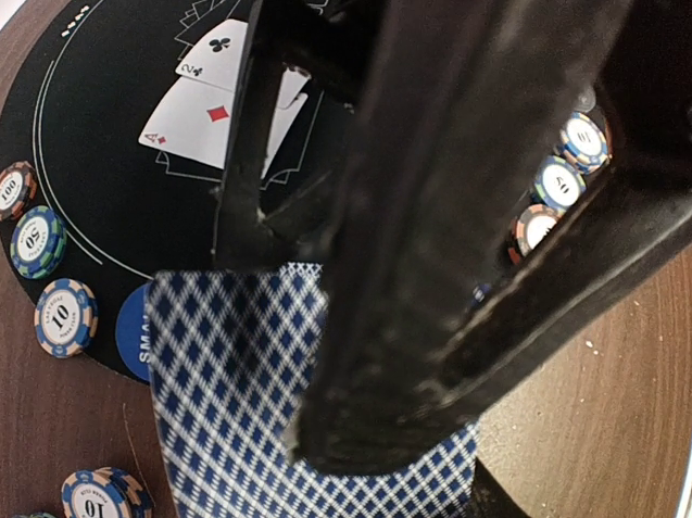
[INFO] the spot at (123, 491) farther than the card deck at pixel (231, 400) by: 7.6 cm
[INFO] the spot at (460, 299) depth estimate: 2.7 cm
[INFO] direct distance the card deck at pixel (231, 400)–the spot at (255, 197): 5.6 cm
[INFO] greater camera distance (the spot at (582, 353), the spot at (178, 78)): the spot at (178, 78)
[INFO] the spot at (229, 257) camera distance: 9.2 cm
